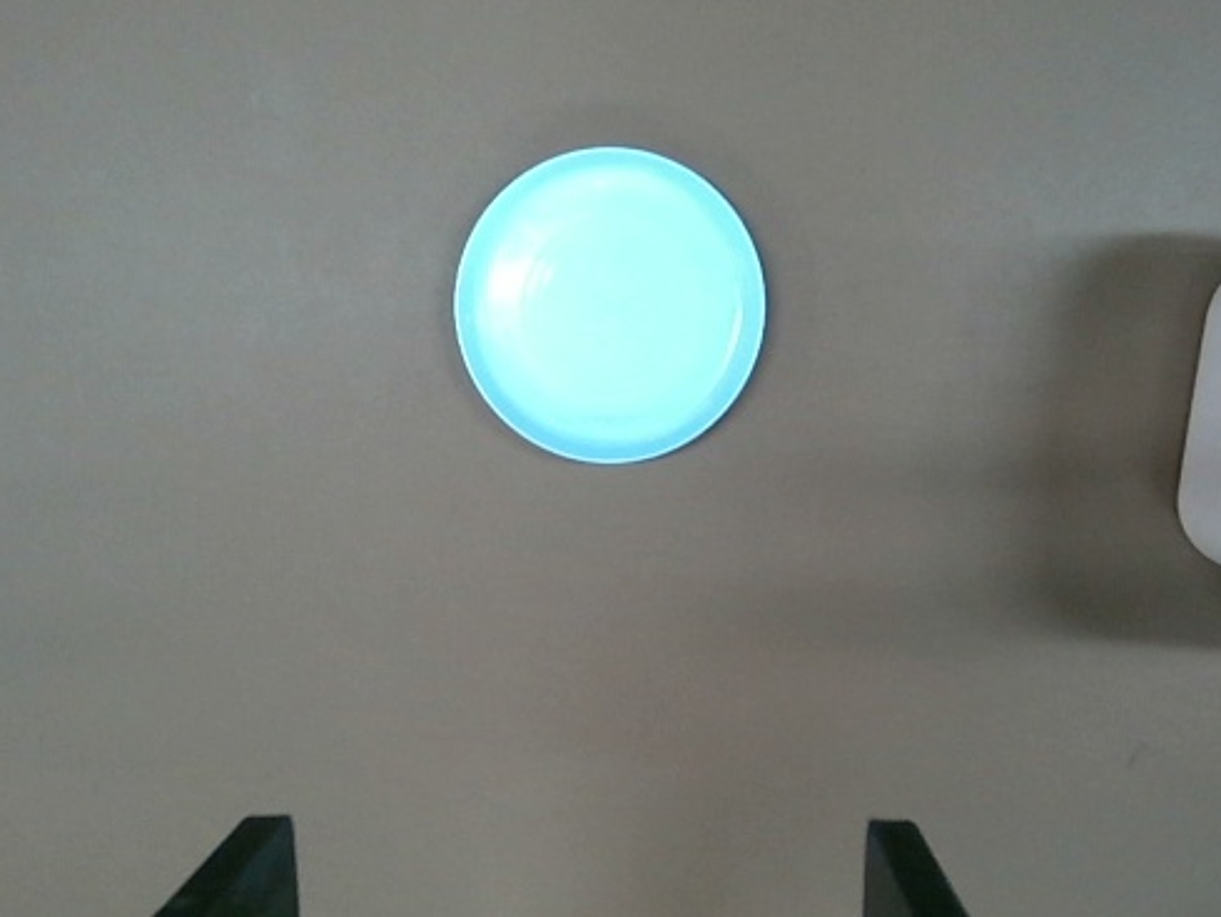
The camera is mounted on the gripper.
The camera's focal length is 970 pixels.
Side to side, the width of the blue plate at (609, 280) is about 18 cm.
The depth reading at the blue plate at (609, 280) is 58 cm.
